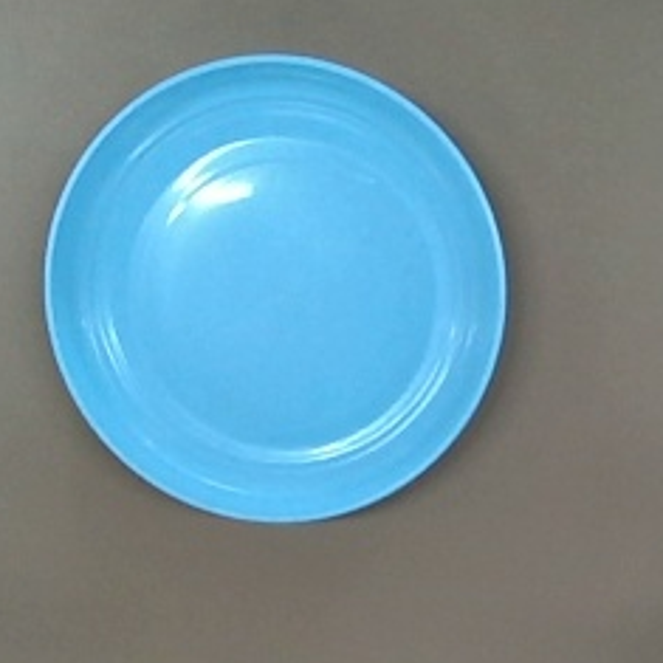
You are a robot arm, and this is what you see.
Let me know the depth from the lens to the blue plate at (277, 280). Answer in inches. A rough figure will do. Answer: 19 in
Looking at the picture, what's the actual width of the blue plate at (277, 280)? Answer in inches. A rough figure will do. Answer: 8 in
